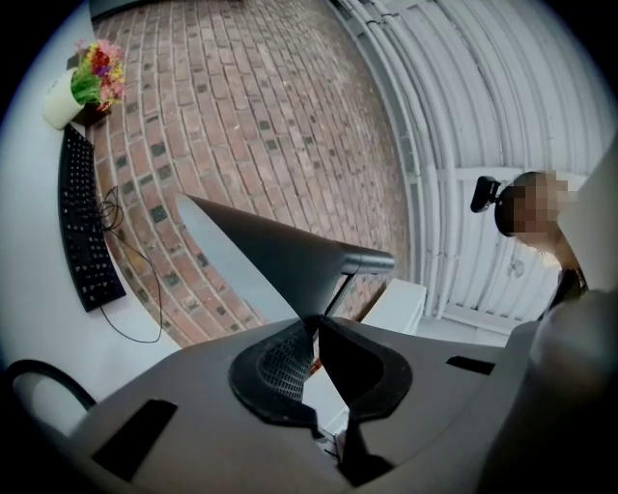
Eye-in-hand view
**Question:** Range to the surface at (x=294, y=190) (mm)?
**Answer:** 516 millimetres

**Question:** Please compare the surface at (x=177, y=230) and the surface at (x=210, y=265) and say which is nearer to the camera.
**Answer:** the surface at (x=177, y=230)

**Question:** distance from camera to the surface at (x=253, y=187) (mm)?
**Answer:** 428 millimetres

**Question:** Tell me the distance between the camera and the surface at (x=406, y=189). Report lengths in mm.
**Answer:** 1191 millimetres

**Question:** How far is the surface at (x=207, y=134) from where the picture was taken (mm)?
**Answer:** 311 millimetres

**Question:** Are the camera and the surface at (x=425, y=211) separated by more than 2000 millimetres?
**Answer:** no

